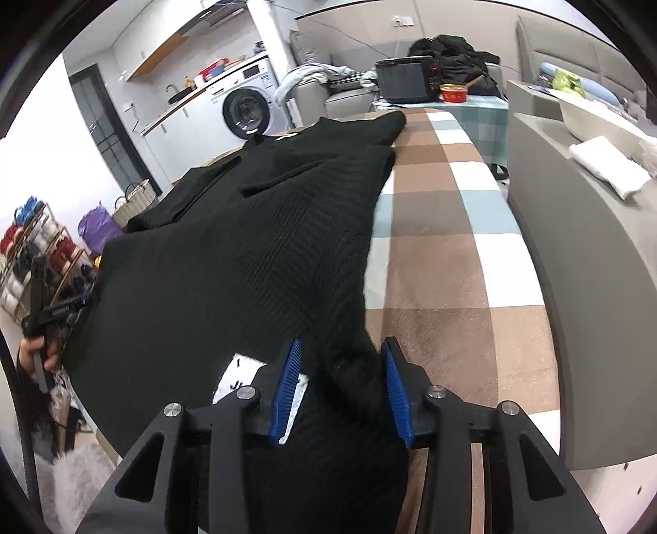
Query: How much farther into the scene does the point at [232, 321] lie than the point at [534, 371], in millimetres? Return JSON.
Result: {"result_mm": 69}
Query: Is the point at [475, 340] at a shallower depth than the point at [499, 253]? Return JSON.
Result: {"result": true}
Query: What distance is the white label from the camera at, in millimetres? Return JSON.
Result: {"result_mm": 150}
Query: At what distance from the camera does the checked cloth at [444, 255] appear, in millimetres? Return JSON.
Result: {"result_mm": 183}
